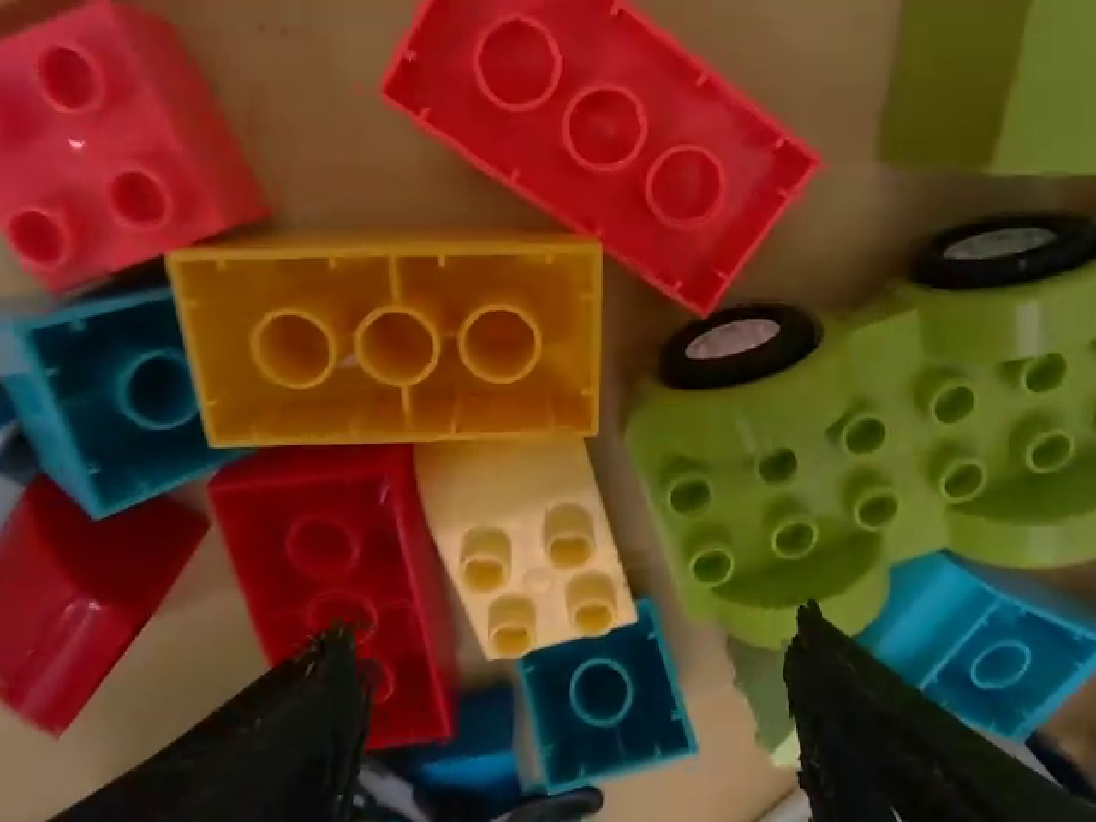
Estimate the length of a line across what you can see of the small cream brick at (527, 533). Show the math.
Real size: about 3.2 cm
Edges: (443, 559), (603, 510)
Size in pixels = sqrt((603 - 443)^2 + (559 - 510)^2) = 167 px
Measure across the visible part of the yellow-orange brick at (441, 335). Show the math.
Real size: about 6.5 cm
Edges: (186, 343), (600, 331)
Size in pixels = sqrt((600 - 186)^2 + (343 - 331)^2) = 414 px
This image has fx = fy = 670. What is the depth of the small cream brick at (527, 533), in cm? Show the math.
Depth = focal length * real size / size in pixels = 670 * 3.2 / 167 = 12.8 cm
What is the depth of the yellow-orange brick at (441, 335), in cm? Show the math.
Depth = focal length * real size / size in pixels = 670 * 6.5 / 414 = 10.5 cm
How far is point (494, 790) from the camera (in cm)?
15.3
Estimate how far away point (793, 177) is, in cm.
10.9
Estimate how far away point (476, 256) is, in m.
0.104
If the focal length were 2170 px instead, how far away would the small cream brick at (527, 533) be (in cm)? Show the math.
Depth = focal length * real size / size in pixels = 2170 * 3.2 / 167 = 41.6 cm
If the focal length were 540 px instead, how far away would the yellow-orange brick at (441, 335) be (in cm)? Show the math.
Depth = focal length * real size / size in pixels = 540 * 6.5 / 414 = 8.5 cm
